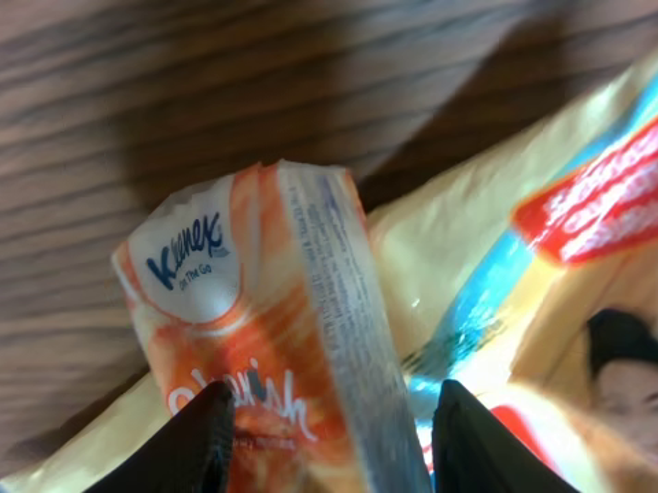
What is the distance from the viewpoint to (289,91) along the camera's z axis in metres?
0.102

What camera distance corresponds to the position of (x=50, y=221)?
0.376 feet

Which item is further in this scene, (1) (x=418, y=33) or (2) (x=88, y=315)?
(2) (x=88, y=315)

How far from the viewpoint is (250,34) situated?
0.096m

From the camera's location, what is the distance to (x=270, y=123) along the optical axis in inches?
4.13

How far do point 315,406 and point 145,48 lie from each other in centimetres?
8.3

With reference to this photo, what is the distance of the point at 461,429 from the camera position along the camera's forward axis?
71 millimetres

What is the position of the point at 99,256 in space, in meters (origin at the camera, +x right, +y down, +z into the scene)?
(-0.062, 0.003, 0.120)

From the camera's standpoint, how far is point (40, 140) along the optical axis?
0.344 ft

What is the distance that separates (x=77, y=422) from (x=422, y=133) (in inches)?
5.73

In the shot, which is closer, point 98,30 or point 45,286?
point 98,30

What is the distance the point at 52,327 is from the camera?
0.131m

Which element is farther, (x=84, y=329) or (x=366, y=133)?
(x=84, y=329)

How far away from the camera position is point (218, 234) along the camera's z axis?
8.3 centimetres

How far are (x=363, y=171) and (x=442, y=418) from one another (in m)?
0.060

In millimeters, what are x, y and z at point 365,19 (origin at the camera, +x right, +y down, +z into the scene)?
(8, -49, 95)

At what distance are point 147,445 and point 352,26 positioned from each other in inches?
3.51

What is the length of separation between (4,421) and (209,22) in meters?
0.147

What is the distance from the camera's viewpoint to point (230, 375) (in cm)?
8.6

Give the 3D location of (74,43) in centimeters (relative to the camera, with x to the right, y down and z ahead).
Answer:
(-5.5, -4.4, 9.5)

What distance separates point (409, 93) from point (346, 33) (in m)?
0.019

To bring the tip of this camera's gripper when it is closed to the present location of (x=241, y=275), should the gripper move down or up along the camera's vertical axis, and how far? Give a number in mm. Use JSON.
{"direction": "up", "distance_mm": 29}

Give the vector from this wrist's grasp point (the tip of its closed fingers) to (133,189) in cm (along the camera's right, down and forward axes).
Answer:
(-4.7, -4.8, 1.6)

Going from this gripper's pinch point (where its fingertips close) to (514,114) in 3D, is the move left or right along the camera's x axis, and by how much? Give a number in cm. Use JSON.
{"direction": "right", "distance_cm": 4.6}

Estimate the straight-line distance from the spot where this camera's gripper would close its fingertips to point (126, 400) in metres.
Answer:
0.076
